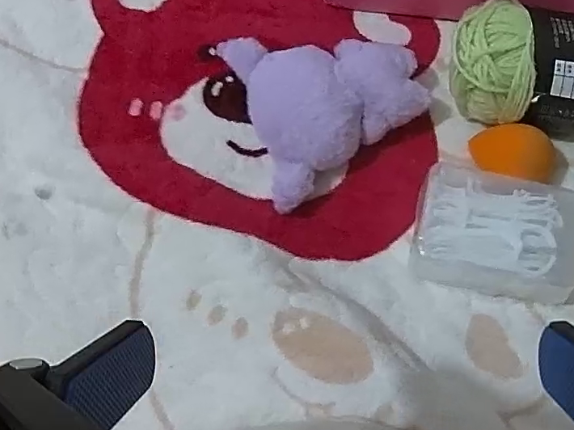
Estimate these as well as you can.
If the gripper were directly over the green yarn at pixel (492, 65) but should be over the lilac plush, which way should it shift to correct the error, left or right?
Left.

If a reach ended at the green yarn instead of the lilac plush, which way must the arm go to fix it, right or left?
Left.

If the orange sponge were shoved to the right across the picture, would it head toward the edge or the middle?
The edge.

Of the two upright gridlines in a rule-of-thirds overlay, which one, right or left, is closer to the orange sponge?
Right.

